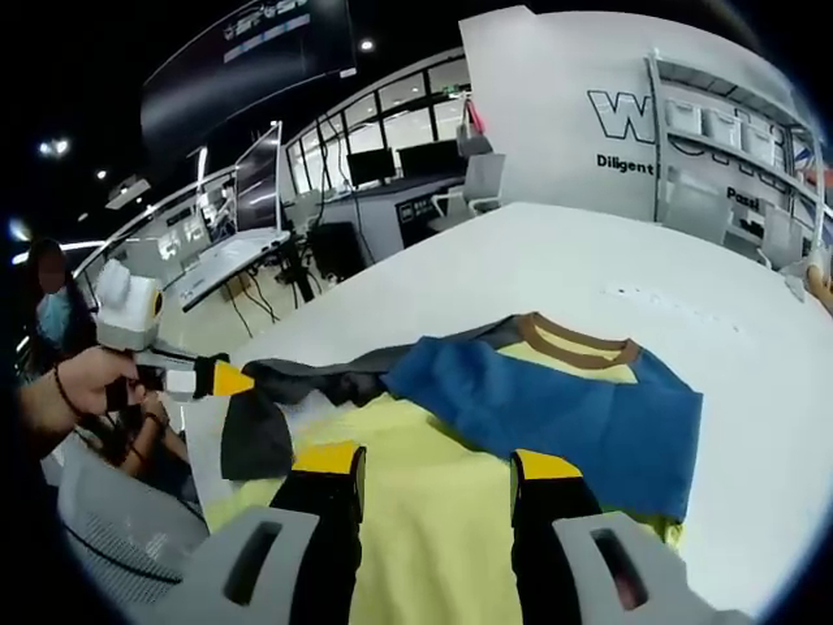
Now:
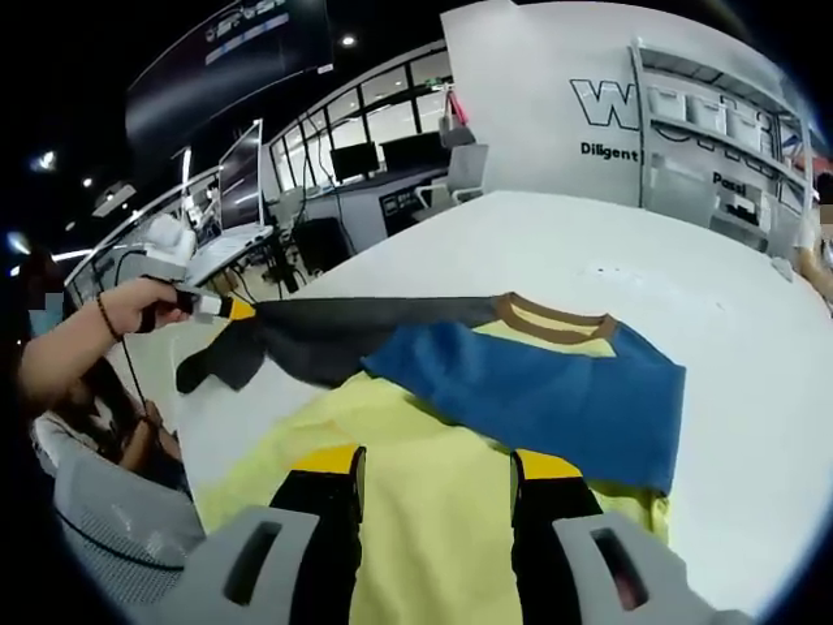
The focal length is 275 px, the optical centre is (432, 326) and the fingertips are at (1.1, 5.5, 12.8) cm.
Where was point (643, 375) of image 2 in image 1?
[663, 401]
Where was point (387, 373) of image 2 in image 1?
[410, 393]
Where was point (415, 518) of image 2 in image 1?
[435, 540]
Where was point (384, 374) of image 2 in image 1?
[407, 395]
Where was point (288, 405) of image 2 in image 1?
[306, 423]
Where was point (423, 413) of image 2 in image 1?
[446, 437]
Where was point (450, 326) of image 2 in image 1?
[475, 346]
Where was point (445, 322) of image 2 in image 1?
[470, 342]
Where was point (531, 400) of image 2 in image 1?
[554, 426]
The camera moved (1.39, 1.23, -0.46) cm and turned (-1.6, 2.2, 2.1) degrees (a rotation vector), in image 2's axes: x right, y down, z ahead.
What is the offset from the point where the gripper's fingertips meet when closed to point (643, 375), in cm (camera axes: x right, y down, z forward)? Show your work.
In image 1: (663, 401)
Lens distortion: too large to triangulate
Depth by eye ~ 20.3 cm
Right of the camera ~ 20.2 cm
Down from the camera ~ 4.7 cm
From the fingertips = (right, down, depth) - fingertips = (20.2, 4.7, 20.3) - (1.1, 5.5, 12.8) = (19.1, -0.8, 7.5) cm
Would closing now pinch that exact spot? no
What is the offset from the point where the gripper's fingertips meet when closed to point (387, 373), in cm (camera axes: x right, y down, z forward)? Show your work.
In image 1: (410, 393)
Lens distortion: small
Corrected for the turn = (410, 393) rotated by (1.6, -2.2, -2.1) degrees = (402, 386)
Shift in x = 402 - 387 = 15 px
Pixels from centre = 402 - 432 = -30 px
Depth = (focal length * move right - pixels from centre * move ahead) / shift = (275 * 1.39 - (-30) * (-0.46)) / 15 = (382.25 - 13.8) / 15 = 368.45 / 15 = 24.6 cm
Right of the camera = (x - centre x) * depth / focal length = (387 - 432) * 24.6 / 275 = -4.0 cm
Down from the camera = (y - centre y) * depth / focal length = (373 - 326) * 24.6 / 275 = 4.2 cm
From the fingertips = (right, down, depth) - fingertips = (-4.0, 4.2, 24.6) - (1.1, 5.5, 12.8) = (-5.1, -1.3, 11.8) cm
Would closing now pinch that exact spot? no
